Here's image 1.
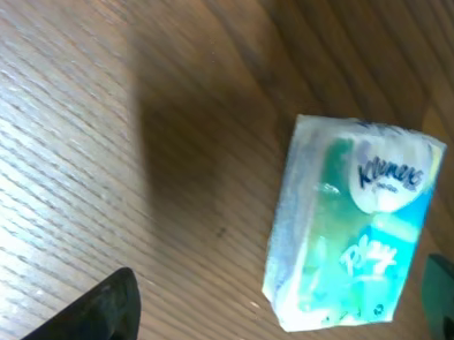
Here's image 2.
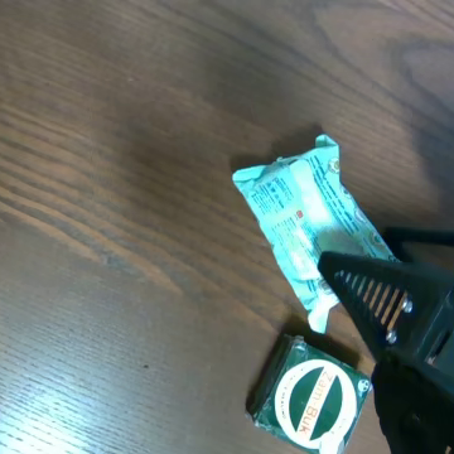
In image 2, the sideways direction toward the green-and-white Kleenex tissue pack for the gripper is right.
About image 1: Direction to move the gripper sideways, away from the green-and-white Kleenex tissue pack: left.
